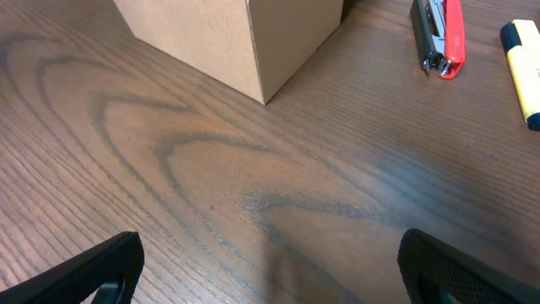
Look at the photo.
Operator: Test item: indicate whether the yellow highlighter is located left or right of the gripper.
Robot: right
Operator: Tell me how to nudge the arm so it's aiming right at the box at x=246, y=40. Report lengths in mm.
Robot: 15 left, 62 up
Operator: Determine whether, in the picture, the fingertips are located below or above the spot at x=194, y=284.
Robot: Above.
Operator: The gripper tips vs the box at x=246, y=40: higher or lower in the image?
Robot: Lower.
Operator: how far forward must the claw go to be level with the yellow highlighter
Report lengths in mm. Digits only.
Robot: 190
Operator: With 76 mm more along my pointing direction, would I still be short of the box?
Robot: Yes.
